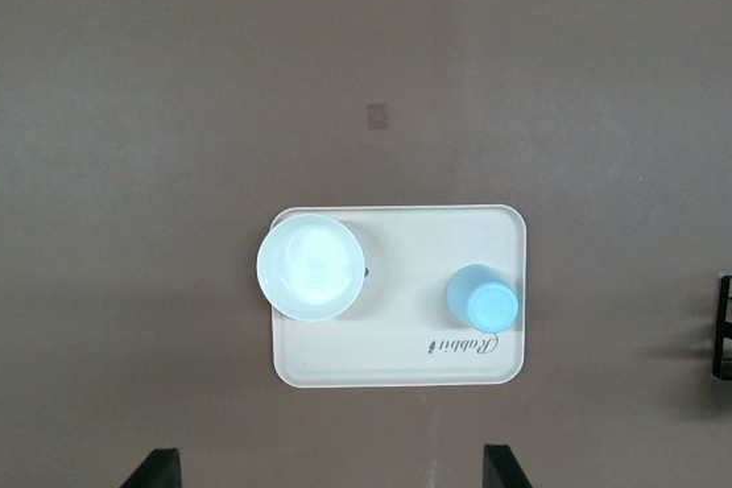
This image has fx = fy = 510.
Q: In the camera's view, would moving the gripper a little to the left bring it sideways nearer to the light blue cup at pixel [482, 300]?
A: No.
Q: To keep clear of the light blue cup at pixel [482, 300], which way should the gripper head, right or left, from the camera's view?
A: Left.
